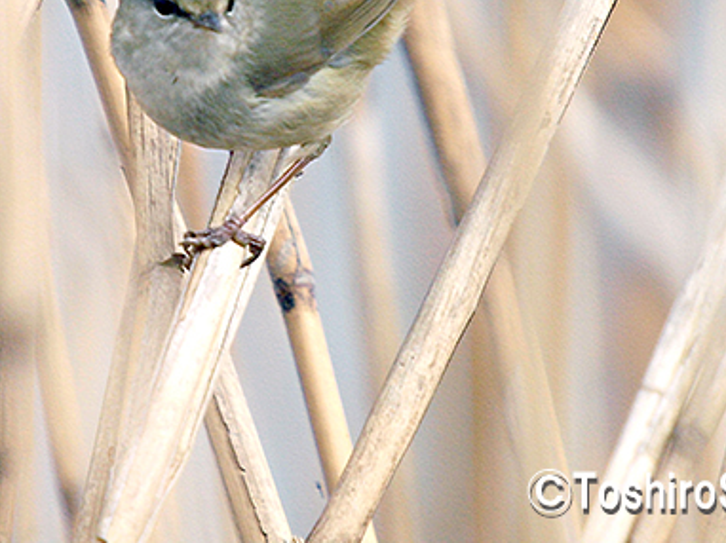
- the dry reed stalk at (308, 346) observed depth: 14.6 inches
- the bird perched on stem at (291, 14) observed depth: 15.4 inches
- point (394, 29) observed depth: 16.2 inches
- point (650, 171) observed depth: 17.4 inches
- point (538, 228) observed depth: 14.9 inches
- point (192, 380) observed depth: 11.3 inches
